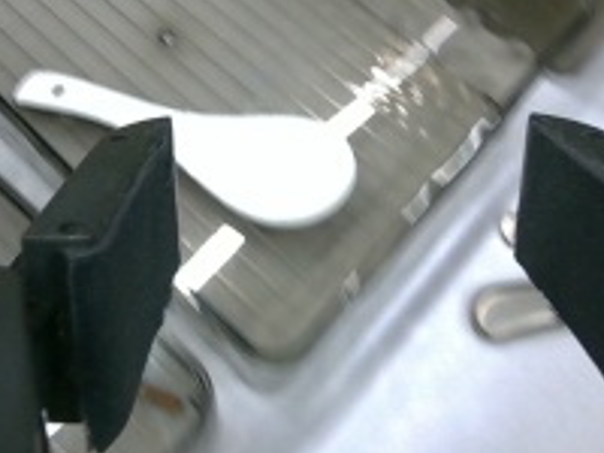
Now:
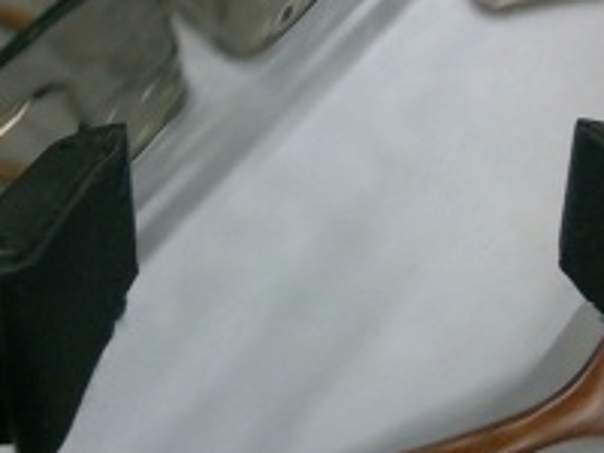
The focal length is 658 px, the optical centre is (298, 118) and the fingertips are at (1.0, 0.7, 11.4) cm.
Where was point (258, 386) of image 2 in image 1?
out of view
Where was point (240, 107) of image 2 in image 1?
[260, 440]
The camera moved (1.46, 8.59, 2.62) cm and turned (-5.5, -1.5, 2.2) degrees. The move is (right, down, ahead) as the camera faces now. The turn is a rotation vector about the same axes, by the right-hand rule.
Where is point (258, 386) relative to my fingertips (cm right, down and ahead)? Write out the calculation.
In image 1: out of view, so can't triangulate
Estimated depth ≈ 16.3 cm
Right of the camera = (x - centre x) * depth / focal length = (258 - 298) * 16.3 / 658 = -1.0 cm
Down from the camera = (y - centre y) * depth / focal length = (386 - 118) * 16.3 / 658 = 6.6 cm
Offset = (right, down, depth) - fingertips = (-1.0, 6.6, 16.3) - (1.0, 0.7, 11.4) = (-2.0, 5.9, 4.9) cm
Between the fingers? no
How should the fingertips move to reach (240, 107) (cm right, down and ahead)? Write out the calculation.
In image 1: (260, 440)
Lens distortion: small
Without the rotation = (260, 440) rotated by (5.5, 1.5, -2.2) degrees = (289, 366)
Parallax in y = 366 - 107 = 259 px
Pixels from centre = 366 - 118 = 248 px
Depth = (focal length * move down - pixels from centre * move ahead) / parallax = (658 * 8.59 - 248 * 2.62) / 259 = (5652.22 - 649.76) / 259 = 5002.46 / 259 = 19.3 cm
Right of the camera = (x - centre x) * depth / focal length = (240 - 298) * 19.3 / 658 = -1.7 cm
Down from the camera = (y - centre y) * depth / focal length = (107 - 118) * 19.3 / 658 = -0.3 cm
Offset = (right, down, depth) - fingertips = (-1.7, -0.3, 19.3) - (1.0, 0.7, 11.4) = (-2.7, -1.0, 7.9) cm
Between the fingers? no
